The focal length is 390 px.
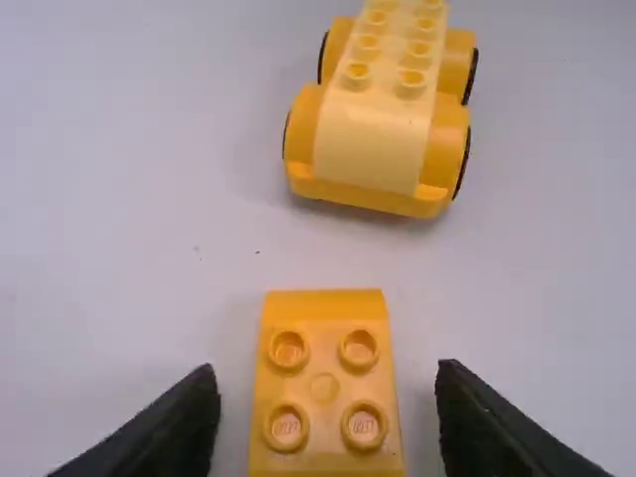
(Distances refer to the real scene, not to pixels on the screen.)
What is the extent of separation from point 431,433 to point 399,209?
0.065 metres

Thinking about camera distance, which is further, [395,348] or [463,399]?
[395,348]

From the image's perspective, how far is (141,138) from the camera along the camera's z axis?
0.163 m

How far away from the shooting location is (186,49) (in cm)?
20.0

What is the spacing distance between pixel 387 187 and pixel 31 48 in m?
0.211

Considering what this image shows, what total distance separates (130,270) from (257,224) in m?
0.044

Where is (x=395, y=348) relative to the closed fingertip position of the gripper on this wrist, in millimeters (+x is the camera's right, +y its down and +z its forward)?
(19, -4, 18)

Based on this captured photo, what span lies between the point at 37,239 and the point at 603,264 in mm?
194

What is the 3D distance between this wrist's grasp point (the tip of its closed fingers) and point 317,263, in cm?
4.3

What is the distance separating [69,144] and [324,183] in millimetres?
116

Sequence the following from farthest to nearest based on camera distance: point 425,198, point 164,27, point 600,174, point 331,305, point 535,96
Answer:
point 164,27 → point 535,96 → point 600,174 → point 425,198 → point 331,305

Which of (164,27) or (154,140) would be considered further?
(164,27)

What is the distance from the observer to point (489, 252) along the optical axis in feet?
0.428

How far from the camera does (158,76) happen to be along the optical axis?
0.615 feet

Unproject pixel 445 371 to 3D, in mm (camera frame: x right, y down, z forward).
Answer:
(27, 29, 88)

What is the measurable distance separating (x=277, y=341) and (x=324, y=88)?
0.082 metres

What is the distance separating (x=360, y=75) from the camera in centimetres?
12.2

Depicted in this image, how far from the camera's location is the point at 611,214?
0.140 m

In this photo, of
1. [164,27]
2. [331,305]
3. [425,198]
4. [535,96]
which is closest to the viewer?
[331,305]

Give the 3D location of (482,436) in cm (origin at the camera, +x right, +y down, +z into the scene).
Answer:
(2.8, 3.5, 6.9)

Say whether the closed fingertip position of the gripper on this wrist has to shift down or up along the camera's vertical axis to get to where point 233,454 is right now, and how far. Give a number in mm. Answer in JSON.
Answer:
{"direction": "down", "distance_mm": 19}

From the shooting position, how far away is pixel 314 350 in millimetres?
90

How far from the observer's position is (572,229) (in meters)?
0.136

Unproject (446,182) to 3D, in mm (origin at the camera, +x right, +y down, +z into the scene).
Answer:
(37, -18, 118)

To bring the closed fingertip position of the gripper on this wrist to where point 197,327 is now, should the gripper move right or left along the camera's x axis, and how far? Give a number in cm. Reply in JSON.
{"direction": "left", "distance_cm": 3.9}

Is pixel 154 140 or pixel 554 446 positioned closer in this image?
pixel 554 446

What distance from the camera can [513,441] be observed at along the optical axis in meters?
0.058
